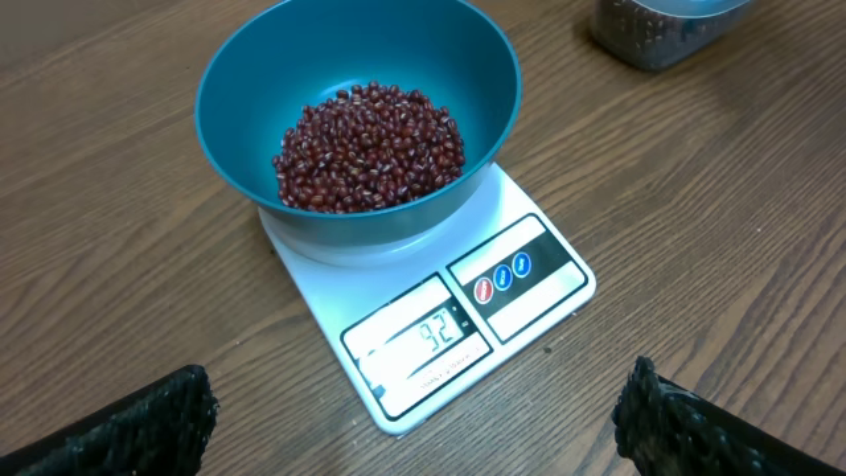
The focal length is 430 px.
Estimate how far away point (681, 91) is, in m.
0.348
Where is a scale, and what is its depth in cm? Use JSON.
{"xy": [432, 303], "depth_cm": 24.9}
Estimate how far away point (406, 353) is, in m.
0.237
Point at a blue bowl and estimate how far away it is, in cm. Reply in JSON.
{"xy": [315, 46], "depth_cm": 27.6}
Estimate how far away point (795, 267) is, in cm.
27.3
